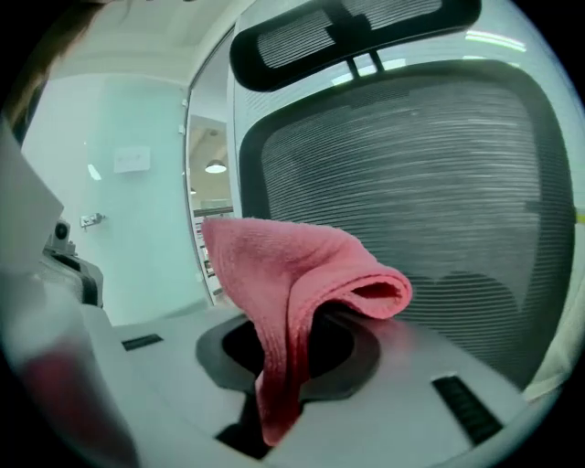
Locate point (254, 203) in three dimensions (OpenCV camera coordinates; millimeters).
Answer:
(-70, -49, 241)

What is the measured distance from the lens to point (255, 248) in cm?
7.6

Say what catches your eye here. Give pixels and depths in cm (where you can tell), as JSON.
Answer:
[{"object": "headrest", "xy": [346, 28]}, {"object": "cloth", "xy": [301, 275], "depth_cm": 8.1}]

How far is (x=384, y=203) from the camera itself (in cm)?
13.6

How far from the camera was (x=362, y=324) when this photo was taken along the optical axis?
0.060 m

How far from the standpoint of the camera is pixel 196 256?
1.105m

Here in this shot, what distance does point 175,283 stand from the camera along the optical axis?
91.7cm

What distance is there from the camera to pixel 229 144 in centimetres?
45.6

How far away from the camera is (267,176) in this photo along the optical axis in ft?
0.797

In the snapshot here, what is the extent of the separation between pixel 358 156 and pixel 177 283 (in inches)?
56.60

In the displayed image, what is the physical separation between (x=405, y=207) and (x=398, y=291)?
0.101 metres

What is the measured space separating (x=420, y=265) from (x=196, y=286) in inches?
58.85

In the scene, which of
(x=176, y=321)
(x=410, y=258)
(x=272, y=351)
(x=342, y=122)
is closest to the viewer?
(x=272, y=351)

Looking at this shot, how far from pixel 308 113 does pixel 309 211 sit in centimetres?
16.9

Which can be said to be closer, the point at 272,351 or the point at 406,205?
the point at 272,351

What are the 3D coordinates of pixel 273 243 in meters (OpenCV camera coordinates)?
(-0.011, 0.007, 0.078)

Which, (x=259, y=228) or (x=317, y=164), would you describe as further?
(x=317, y=164)

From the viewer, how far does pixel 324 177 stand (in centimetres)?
18.3
